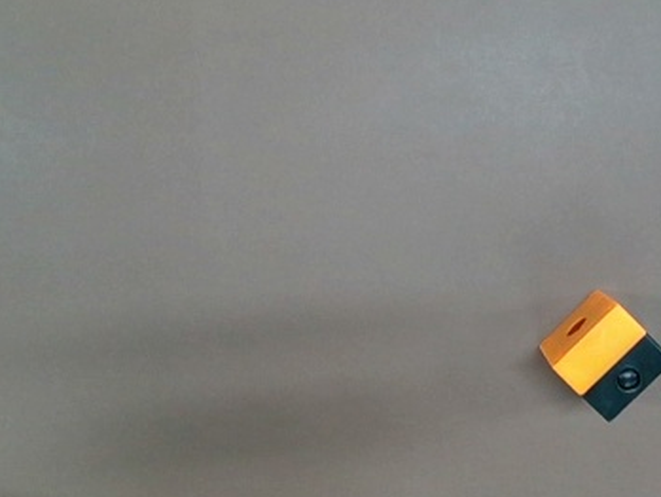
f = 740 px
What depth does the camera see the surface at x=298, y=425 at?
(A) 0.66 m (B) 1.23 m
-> (A)
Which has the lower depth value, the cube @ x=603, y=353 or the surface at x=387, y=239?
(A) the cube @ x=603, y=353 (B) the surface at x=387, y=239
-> (A)
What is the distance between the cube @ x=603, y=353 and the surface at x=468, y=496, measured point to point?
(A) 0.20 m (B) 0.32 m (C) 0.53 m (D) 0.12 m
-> (A)
